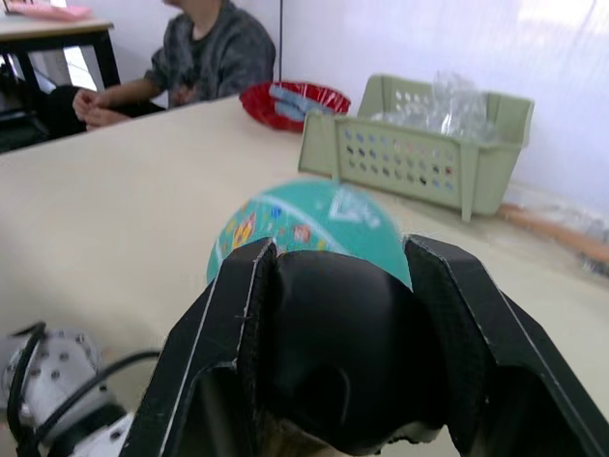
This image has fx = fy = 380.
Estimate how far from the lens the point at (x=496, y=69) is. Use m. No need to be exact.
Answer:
about 0.66 metres
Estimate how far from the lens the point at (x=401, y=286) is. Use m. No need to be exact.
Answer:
about 0.08 metres
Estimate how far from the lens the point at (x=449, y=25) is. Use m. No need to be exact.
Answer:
about 0.69 metres
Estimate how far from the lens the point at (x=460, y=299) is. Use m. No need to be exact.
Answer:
about 0.06 metres
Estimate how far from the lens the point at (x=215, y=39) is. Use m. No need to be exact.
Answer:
about 1.11 metres
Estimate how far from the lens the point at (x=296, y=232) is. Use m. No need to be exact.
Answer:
about 0.26 metres
